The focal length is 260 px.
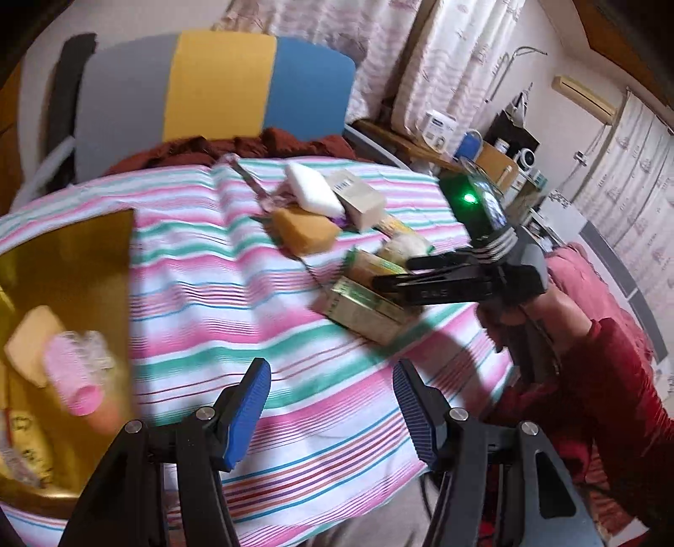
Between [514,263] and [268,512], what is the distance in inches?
9.75

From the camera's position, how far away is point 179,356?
179mm

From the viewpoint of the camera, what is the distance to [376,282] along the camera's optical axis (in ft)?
0.823

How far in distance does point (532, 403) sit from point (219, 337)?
0.332 metres

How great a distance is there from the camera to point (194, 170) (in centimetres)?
37.9

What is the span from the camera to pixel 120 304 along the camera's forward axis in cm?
18.9

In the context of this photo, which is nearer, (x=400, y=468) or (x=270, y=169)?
(x=400, y=468)

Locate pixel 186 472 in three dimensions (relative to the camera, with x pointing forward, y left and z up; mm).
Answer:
(48, 38, -47)

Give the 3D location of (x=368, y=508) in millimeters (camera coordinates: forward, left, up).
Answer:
(151, -29, -168)

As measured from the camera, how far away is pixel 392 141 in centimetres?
101.9

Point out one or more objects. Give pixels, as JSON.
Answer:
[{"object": "pale sponge", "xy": [32, 341]}, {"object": "pink hair roller", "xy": [74, 375]}, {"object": "gold tin", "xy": [80, 261]}]

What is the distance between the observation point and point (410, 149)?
971 millimetres

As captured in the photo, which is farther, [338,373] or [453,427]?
[338,373]

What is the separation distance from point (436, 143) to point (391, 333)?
1.222 meters

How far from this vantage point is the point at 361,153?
0.971 meters

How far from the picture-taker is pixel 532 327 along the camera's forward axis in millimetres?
178

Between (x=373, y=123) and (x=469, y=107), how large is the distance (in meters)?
0.815
